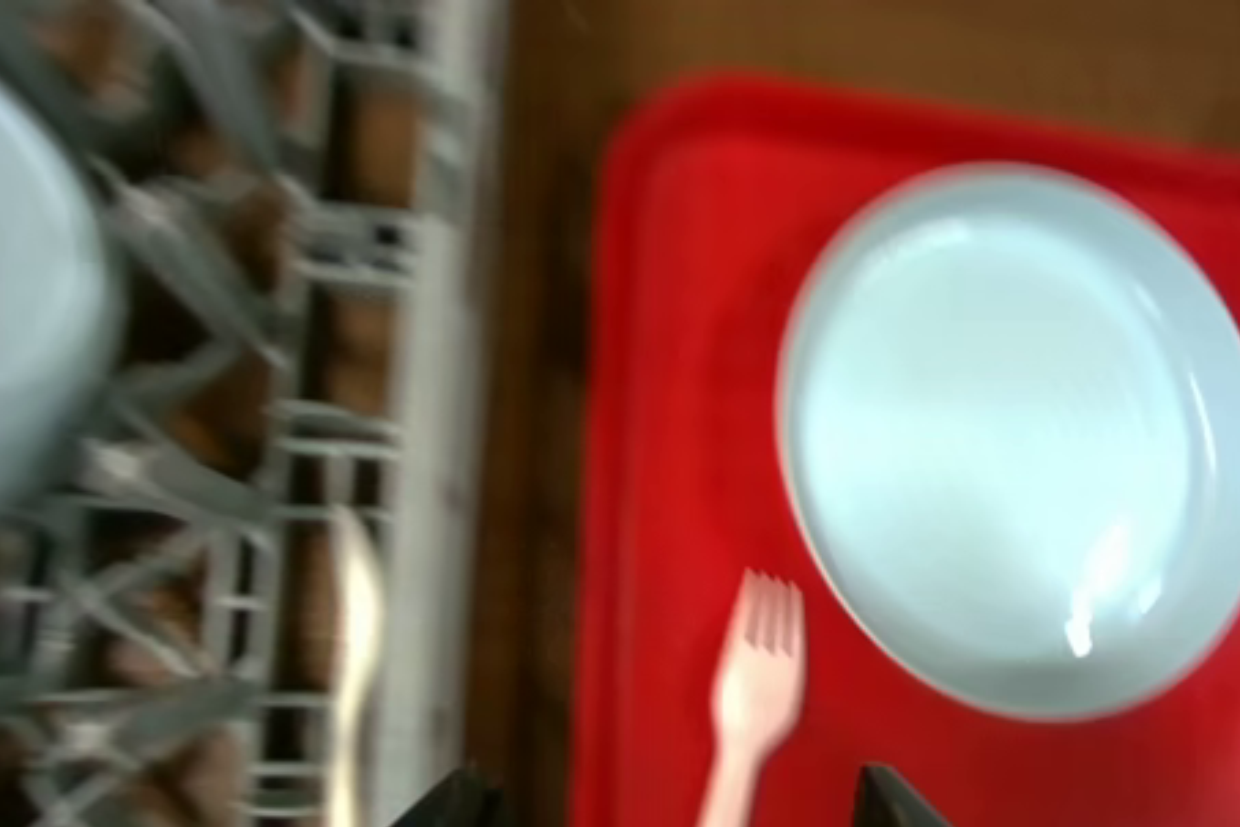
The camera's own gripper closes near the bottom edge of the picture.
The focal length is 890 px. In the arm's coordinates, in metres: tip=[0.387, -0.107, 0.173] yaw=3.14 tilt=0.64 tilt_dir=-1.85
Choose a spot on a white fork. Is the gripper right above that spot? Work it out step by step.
White fork: pixel (762, 680)
Where the gripper would land: (553, 695)
Error right in the image ≈ 0.064 m
Error up in the image ≈ 0.005 m
Image right, in the arm's axes = (cos(yaw), sin(yaw)) = (cos(3.14), sin(3.14)) = (-1.000, 0.002)
Image up, in the arm's axes = (-sin(yaw), cos(yaw)) = (-0.002, -1.000)
Move = error right * image right + error up * image up = 0.064 * (-1.000, 0.002) + 0.005 * (-0.002, -1.000) = (-0.064, -0.005) m
Target = tip + move = (0.387, -0.107) + (-0.064, -0.005) = (0.323, -0.112) m
Distance to move = sqrt((-0.064)^2 + (-0.005)^2) = 0.064 m
Lined up (within 0.02 m)? 0.064 >= 0.02, so no
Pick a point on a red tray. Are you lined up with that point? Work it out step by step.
Red tray: pixel (1192, 822)
Where the gripper would land: (553, 695)
Error right in the image ≈ 0.227 m
Error up in the image ≈ -0.046 m
Image right, in the arm's axes = (cos(yaw), sin(yaw)) = (cos(3.14), sin(3.14)) = (-1.000, 0.002)
Image up, in the arm's axes = (-sin(yaw), cos(yaw)) = (-0.002, -1.000)
Move = error right * image right + error up * image up = 0.227 * (-1.000, 0.002) + (-0.046) * (-0.002, -1.000) = (-0.227, 0.046) m
Target = tip + move = (0.387, -0.107) + (-0.227, 0.046) = (0.160, -0.061) m
Distance to move = sqrt((-0.227)^2 + 0.046^2) = 0.232 m
Lined up (within 0.02 m)? 0.232 >= 0.02, so no
